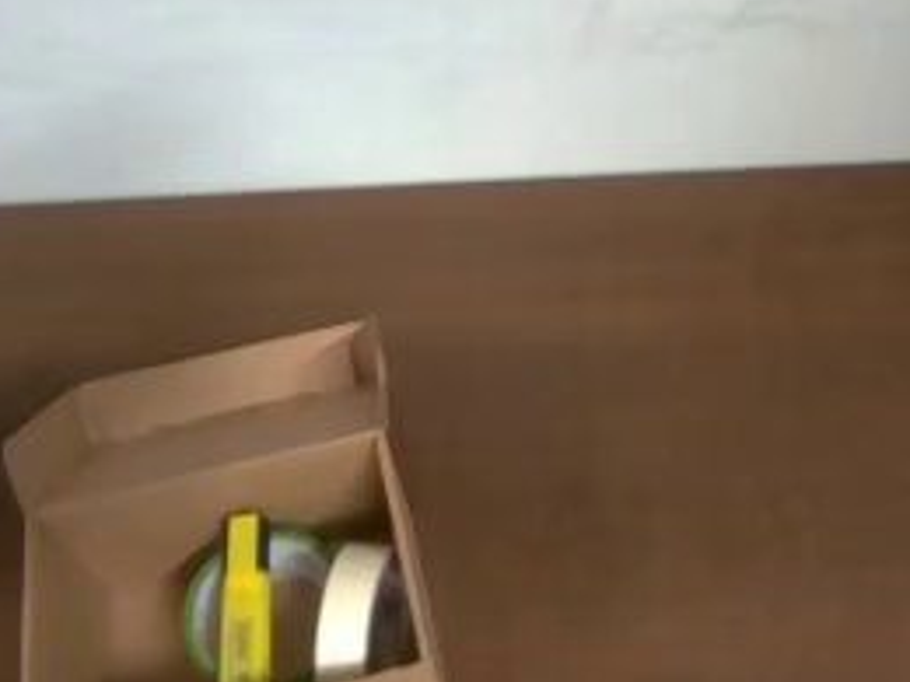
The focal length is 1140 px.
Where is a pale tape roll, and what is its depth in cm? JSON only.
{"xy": [362, 641], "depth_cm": 55.5}
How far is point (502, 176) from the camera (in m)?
0.857
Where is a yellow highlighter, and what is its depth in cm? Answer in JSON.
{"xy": [246, 603], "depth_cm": 58.6}
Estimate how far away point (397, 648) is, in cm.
57.8
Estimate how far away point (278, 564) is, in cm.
61.7
